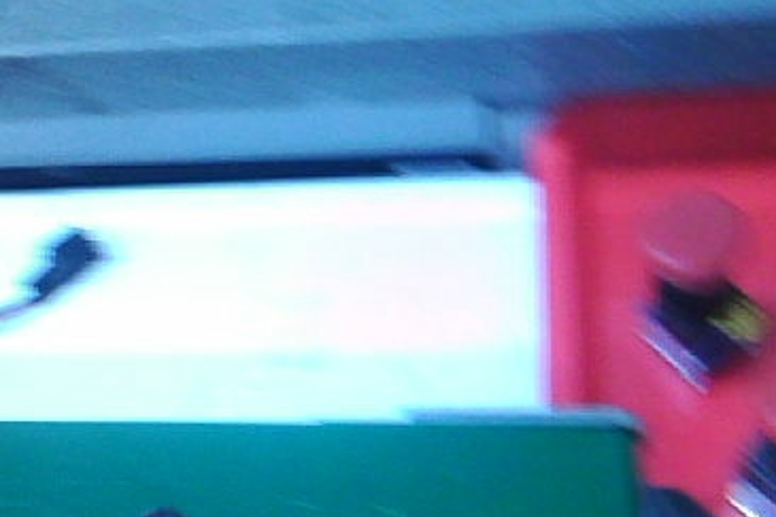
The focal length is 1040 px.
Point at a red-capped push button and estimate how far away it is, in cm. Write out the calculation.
Pixel: (694, 232)
Edge pixels: (650, 218), (730, 256)
Span in pixels = √((730 − 650)² + (256 − 218)²) = 89 px
Real span ≈ 3.1 cm
Distance from the camera = focal length × real span / span in pixels = 1040 × 3.1 / 89 = 36.2 cm
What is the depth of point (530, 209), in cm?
49.2
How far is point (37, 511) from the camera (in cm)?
35.3
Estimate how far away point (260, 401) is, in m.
0.449
